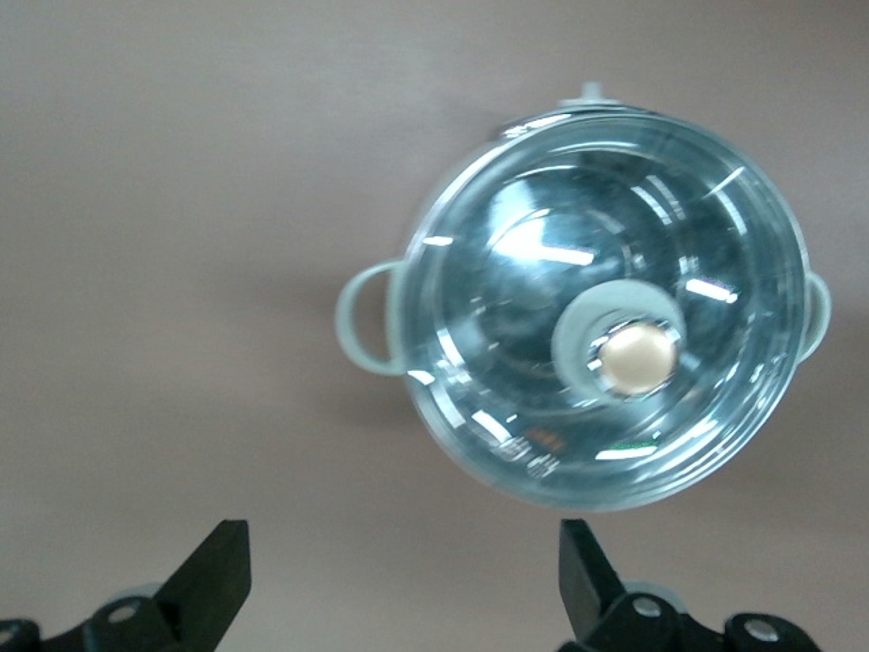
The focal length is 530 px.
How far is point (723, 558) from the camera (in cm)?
51.4
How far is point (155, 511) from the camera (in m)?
0.479
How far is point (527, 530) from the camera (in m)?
0.500
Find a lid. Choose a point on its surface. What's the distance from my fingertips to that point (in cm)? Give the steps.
Where the fingertips would meet: pixel (405, 531), depth ~ 16.4 cm
Lid: pixel (622, 366), depth ~ 25.9 cm
Ahead = object depth - fingertip depth = 25.9 - 16.4 = 9.5 cm
Right of the fingertips ~ 10.1 cm
Down from the fingertips ~ -4.6 cm
Straight-line distance = sqrt(ahead**2 + right**2 + down**2) = sqrt(9.5**2 + 10.1**2 + (-4.6)**2) = 14.6 cm
